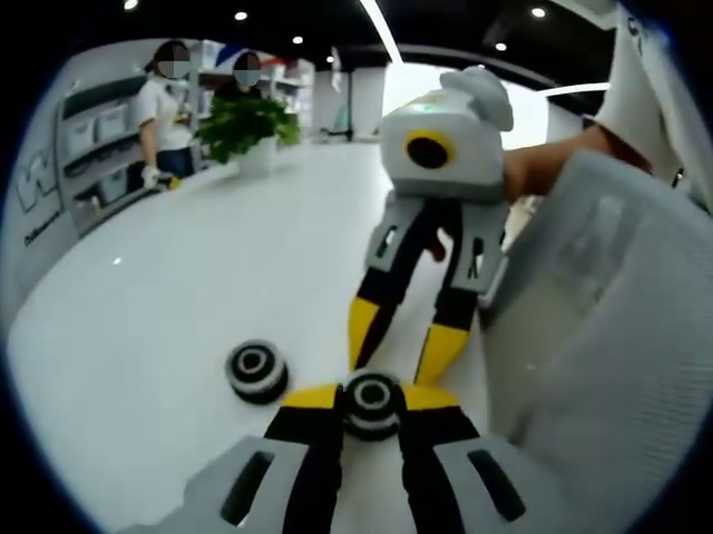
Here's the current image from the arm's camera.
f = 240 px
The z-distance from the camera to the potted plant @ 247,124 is 21.2 in.
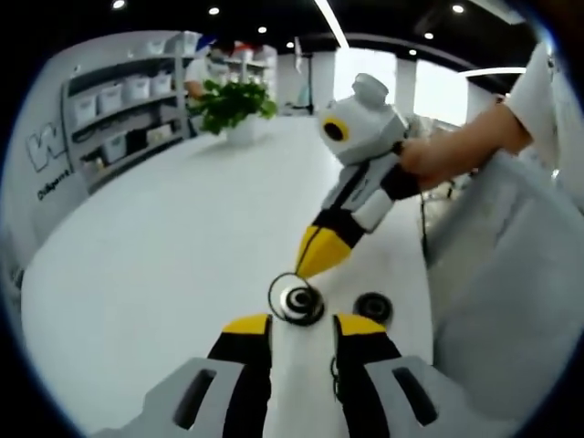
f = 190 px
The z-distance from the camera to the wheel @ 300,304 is 6.8 in.
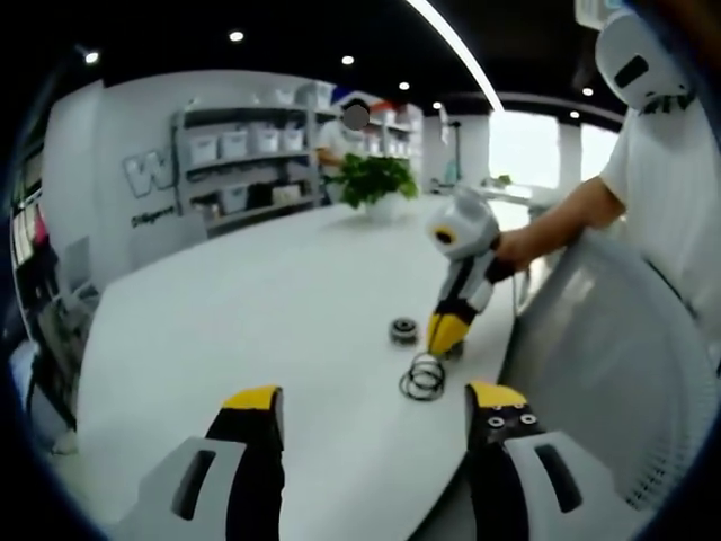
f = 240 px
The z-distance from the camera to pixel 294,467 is 6.4 in.
